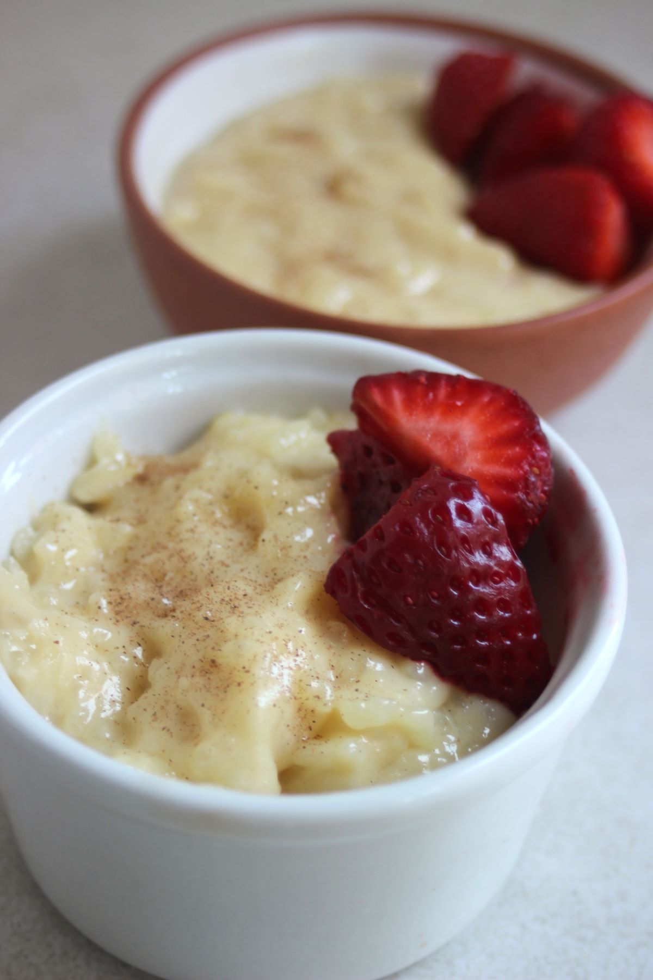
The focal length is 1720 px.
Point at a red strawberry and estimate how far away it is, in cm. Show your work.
Pixel: (447, 591)
Endpoints: (386, 514), (536, 697)
Span in the image = sqrt((536 - 386)**2 + (697 - 514)**2) = 237 px
Actual span ~ 3.3 cm
Distance from the camera = focal length * actual span / span in the image = 1720 * 3.3 / 237 = 23.9 cm
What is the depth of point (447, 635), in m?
0.24
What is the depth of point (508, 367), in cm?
31.5
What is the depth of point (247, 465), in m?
0.27
